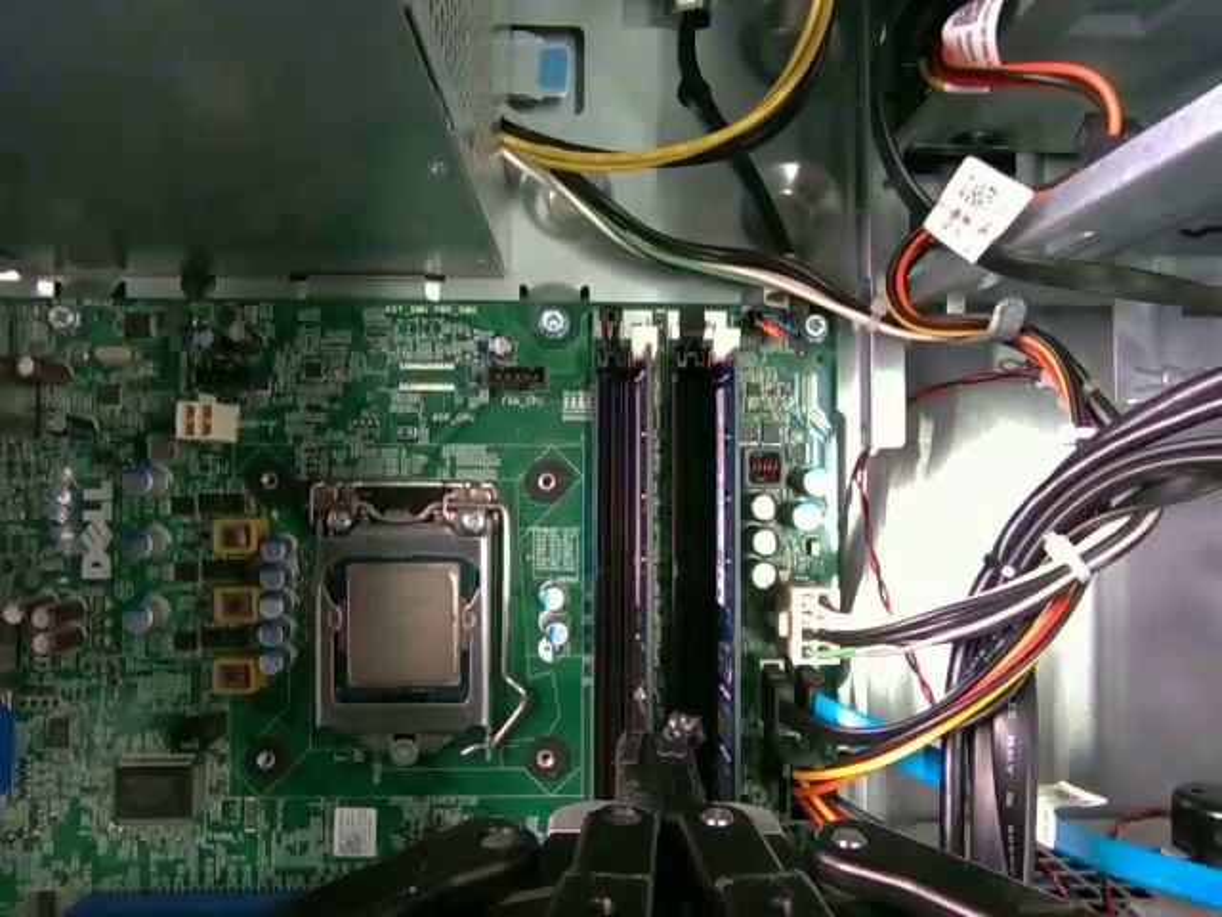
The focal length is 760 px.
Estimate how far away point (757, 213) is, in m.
0.222
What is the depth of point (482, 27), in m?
0.163
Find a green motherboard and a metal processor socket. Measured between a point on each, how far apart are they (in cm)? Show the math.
Green motherboard: at (174, 480), depth ≈ 20.4 cm
Metal processor socket: at (405, 633), depth ≈ 19.9 cm
Gap in the image plane ≈ 7.6 cm
Depth gap = 20.4 − 19.9 = 0.5 cm
Total distance = √(gap in the image plane² + depth gap²) = √(7.6² + 0.5²) = 7.6 cm
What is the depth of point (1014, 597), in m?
0.158
